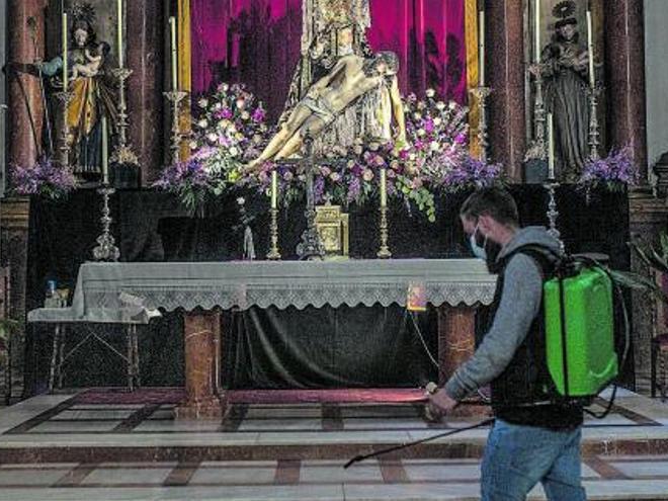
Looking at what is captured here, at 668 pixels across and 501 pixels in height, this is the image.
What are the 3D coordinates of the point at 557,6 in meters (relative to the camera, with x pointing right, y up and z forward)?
(2.21, 2.42, 11.88)

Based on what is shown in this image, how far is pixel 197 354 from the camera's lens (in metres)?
8.11

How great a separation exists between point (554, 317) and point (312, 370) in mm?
6394

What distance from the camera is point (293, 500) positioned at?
18.9 feet

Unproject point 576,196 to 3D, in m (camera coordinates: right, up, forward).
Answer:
(2.09, 0.46, 10.35)

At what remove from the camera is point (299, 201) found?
1033cm

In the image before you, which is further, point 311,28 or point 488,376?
point 311,28

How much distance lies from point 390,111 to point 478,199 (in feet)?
22.6

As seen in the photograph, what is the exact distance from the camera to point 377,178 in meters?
10.1

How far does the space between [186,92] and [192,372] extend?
3.78 m

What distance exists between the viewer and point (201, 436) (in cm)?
727

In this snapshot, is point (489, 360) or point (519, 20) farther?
point (519, 20)

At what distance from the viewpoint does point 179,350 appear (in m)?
10.2

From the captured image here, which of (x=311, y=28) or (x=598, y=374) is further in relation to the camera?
(x=311, y=28)

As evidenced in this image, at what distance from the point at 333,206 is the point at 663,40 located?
4.77m

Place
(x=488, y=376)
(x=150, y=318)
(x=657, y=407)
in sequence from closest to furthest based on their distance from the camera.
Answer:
(x=488, y=376)
(x=657, y=407)
(x=150, y=318)

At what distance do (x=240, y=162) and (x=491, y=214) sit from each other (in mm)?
6646

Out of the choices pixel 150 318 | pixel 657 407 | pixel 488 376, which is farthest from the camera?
pixel 150 318

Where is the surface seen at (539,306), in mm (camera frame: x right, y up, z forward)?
(629, -170, 3665)

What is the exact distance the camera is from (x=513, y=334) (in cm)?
362

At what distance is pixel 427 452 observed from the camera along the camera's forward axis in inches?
279

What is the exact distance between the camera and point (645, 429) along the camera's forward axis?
7.39 metres

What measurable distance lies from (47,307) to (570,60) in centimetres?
540
